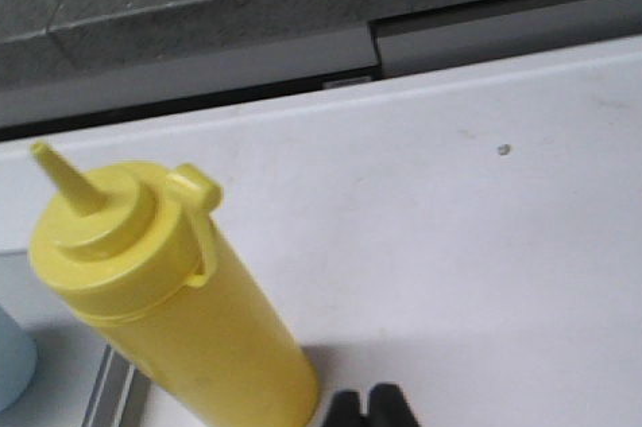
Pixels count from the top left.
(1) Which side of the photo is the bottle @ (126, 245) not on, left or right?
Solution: right
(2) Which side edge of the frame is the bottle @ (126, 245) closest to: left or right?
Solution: left
